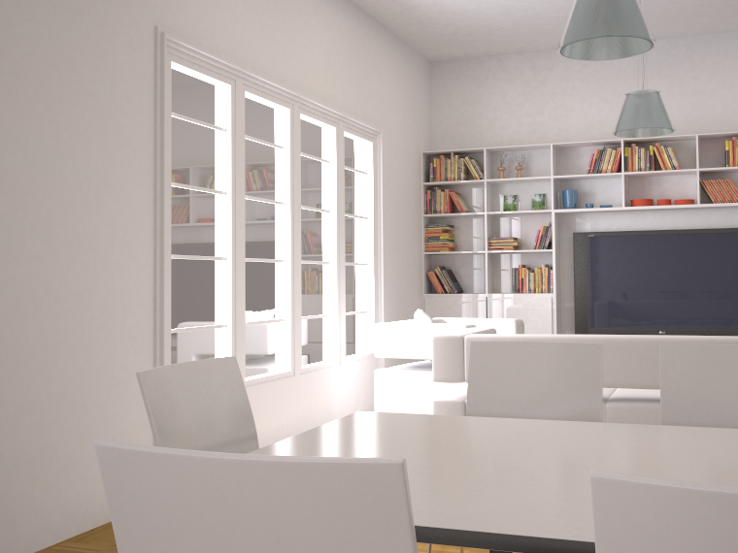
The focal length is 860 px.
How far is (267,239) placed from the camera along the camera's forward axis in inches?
230

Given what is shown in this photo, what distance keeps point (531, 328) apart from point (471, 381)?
17.8ft

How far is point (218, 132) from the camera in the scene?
5.26m

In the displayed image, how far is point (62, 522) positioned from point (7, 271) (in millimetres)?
1174

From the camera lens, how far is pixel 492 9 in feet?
24.1

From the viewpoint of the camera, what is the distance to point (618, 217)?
8359 mm

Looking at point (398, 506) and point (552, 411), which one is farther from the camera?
point (552, 411)

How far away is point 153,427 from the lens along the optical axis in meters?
2.18

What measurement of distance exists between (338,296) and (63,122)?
3.22m

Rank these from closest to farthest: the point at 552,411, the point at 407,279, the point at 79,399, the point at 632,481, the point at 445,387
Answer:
the point at 632,481 < the point at 552,411 < the point at 79,399 < the point at 445,387 < the point at 407,279

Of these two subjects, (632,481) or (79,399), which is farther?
(79,399)

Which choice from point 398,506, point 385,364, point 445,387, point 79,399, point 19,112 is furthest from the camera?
point 385,364

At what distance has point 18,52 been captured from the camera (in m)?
3.69

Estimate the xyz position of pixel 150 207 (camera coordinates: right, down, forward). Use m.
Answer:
(-1.15, -0.37, 4.54)

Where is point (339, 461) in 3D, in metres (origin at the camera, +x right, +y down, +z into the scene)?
(-0.04, 0.23, 1.09)

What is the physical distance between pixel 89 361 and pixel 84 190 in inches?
31.7

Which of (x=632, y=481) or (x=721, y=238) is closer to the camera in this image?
(x=632, y=481)

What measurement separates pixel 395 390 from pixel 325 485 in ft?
17.3

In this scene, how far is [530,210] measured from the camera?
867cm

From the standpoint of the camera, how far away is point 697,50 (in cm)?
816

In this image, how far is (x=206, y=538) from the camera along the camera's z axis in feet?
3.93

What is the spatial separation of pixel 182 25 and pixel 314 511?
419 centimetres

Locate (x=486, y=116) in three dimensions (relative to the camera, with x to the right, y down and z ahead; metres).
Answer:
(1.24, -1.67, 8.93)
